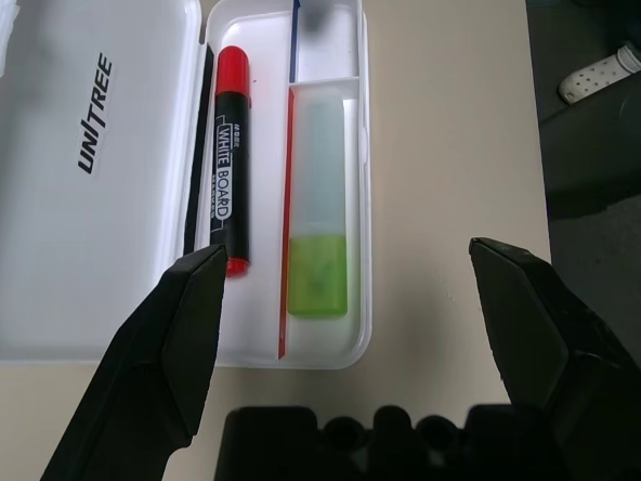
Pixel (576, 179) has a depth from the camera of 35.9 centimetres.
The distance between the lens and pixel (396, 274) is 19.0 centimetres.
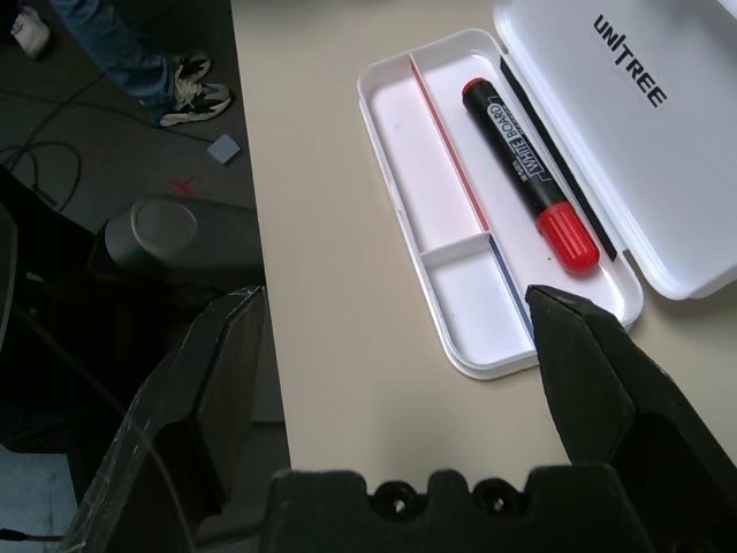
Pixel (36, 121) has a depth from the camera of 152.8 centimetres.
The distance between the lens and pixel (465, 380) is 20.2 centimetres.
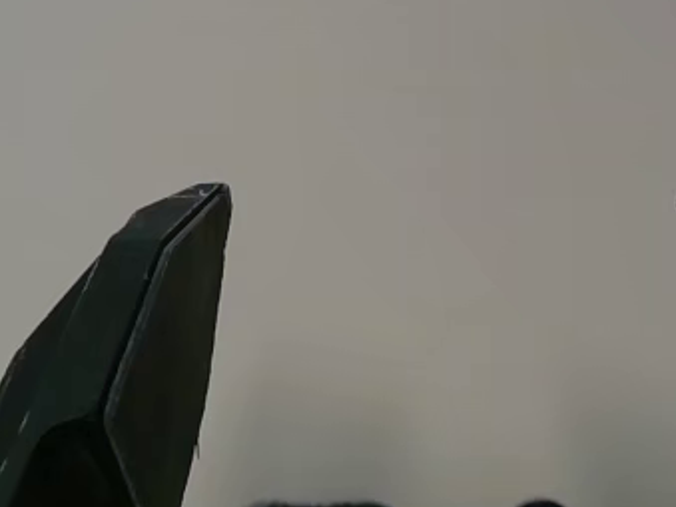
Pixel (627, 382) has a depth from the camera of 20.5 centimetres.
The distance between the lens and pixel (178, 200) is 11.4 centimetres.
